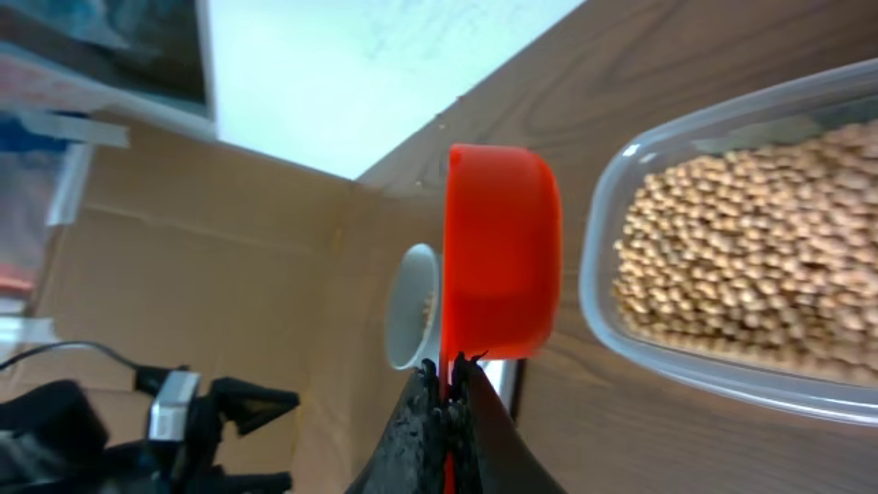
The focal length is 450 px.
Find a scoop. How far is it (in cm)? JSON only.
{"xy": [501, 257], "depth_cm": 10.1}
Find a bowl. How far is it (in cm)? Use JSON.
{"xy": [410, 308], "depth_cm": 47.9}
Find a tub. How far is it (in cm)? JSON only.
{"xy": [742, 247], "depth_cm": 19.3}
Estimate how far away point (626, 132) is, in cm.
34.2
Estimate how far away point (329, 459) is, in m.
0.814
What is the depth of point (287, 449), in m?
1.117
